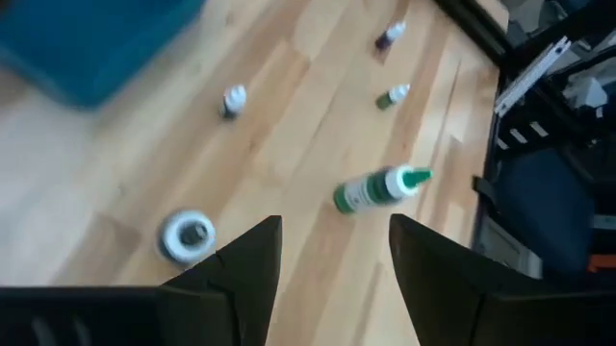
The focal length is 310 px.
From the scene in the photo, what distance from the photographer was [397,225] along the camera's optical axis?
0.317ft

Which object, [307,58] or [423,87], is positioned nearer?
[307,58]

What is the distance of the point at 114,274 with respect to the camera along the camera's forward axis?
237 mm

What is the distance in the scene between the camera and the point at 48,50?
250 millimetres

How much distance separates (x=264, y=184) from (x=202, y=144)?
70 mm

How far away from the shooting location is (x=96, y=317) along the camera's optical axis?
0.115 feet

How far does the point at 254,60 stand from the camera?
0.344 m

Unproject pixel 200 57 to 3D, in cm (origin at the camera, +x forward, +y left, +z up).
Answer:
(31.4, 11.1, 12.0)

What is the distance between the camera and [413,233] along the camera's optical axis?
87 mm

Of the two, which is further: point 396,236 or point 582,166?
point 582,166

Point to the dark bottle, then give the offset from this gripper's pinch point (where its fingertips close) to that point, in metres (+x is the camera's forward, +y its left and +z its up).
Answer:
(186, 235), offset (0.149, 0.113, -0.031)

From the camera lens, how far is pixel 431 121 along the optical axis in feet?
1.527

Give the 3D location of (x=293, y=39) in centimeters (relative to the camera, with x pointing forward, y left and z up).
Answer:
(37.7, 2.1, 16.5)

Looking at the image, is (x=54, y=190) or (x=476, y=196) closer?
(x=54, y=190)

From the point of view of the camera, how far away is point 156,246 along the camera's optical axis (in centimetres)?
25.5

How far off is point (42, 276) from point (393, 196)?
0.275m

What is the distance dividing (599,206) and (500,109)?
1194 mm

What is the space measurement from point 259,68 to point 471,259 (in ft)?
1.049
